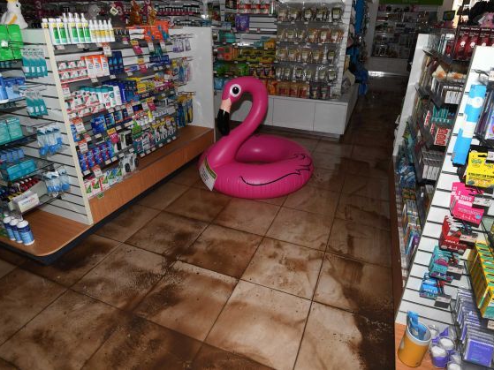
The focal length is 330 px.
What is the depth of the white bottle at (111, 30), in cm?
338.5
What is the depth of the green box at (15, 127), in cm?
285.5
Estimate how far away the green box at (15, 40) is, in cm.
271.9
